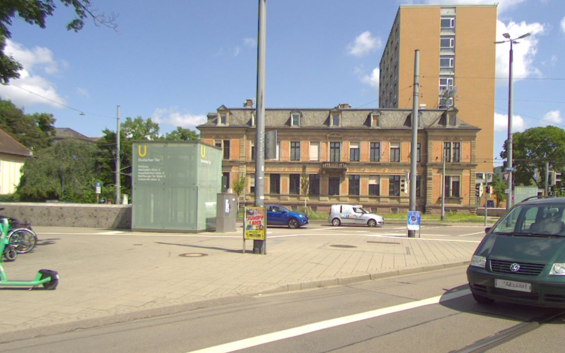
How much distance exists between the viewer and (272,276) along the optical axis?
8657mm

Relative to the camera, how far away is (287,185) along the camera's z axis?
189 feet

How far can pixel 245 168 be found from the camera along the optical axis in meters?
58.1

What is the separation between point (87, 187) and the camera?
5580 cm

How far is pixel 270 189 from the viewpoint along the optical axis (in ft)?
211

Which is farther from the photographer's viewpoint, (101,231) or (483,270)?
(101,231)

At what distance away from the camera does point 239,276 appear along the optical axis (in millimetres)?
8576

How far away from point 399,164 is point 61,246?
47082 mm

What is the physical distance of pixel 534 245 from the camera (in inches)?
243

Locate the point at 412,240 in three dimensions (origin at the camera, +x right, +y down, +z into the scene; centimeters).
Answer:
(551, 258, 1823)

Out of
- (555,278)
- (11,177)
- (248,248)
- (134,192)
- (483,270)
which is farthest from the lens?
(11,177)

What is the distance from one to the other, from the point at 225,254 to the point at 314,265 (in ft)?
9.51

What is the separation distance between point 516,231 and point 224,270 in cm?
568

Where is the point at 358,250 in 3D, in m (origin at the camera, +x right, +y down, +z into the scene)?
(2.32, 2.18, 13.25)

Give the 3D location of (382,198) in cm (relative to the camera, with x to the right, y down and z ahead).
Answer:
(1288, 268, 5599)

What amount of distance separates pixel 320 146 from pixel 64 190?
3226cm

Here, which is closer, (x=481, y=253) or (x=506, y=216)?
(x=481, y=253)

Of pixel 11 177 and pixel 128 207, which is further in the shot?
pixel 11 177

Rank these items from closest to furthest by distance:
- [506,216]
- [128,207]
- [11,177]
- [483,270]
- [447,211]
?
[483,270] → [506,216] → [128,207] → [447,211] → [11,177]

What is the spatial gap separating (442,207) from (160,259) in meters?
49.2

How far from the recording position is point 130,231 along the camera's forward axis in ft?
72.1

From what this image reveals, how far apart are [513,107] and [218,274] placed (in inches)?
1241

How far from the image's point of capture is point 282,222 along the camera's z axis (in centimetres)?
2975
